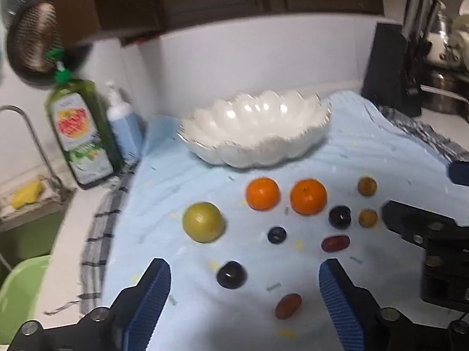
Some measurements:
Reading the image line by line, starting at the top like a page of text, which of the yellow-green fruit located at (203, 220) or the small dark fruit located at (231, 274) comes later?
The small dark fruit
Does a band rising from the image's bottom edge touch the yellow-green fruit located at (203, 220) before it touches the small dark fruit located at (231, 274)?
No
